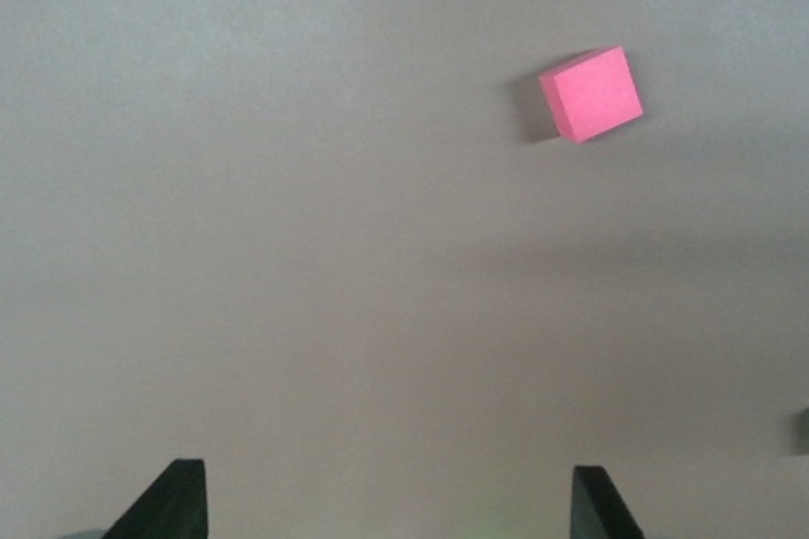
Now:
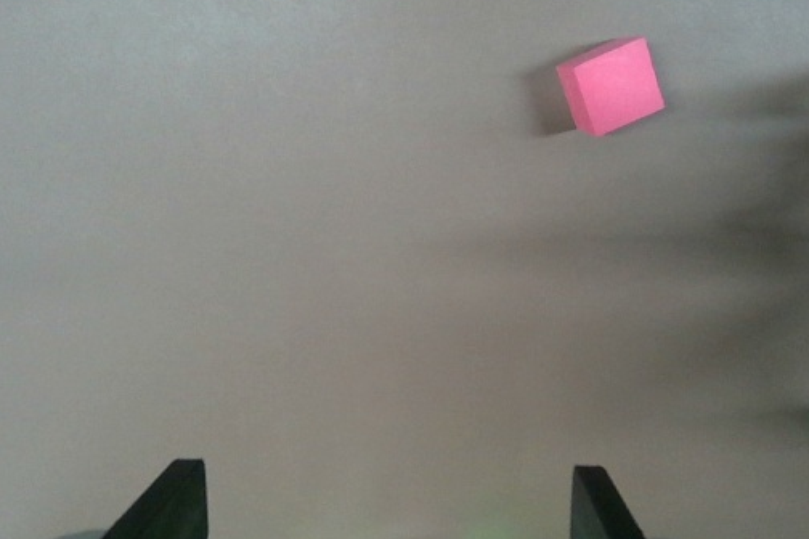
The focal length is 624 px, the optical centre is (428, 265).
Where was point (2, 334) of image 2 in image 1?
[4, 340]
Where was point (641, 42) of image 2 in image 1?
[618, 51]
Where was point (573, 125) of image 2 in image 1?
[556, 133]
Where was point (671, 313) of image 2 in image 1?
[658, 317]
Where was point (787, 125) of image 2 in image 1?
[766, 131]
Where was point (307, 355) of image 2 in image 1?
[300, 360]
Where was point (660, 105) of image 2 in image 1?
[638, 111]
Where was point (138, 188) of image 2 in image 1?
[136, 197]
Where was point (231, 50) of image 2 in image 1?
[225, 63]
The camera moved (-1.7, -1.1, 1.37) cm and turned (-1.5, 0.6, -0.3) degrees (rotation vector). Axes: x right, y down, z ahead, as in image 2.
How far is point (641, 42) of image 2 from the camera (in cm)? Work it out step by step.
Same point in image 1: (618, 51)
Lens distortion: small
Corrected for the turn = (618, 51) rotated by (1.5, -0.6, 0.3) degrees = (614, 34)
Shift in x = 614 - 641 = -27 px
Pixels from centre = 614 - 428 = 186 px
Depth = (focal length · move right - pixels from centre · move ahead) / shift = (624 · (-1.7) - 186 · 1.37) / (-27) = (-1060.8 - 254.82) / (-27) = -1315.62 / (-27) = 48.7 cm
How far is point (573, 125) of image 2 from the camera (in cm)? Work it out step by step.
Same point in image 1: (556, 133)
Lens distortion: small
Corrected for the turn = (556, 133) rotated by (1.5, -0.6, 0.3) degrees = (551, 117)
Shift in x = 551 - 573 = -22 px
Pixels from centre = 551 - 428 = 123 px
Depth = (focal length · move right - pixels from centre · move ahead) / shift = (624 · (-1.7) - 123 · 1.37) / (-22) = (-1060.8 - 168.51) / (-22) = -1229.31 / (-22) = 55.9 cm
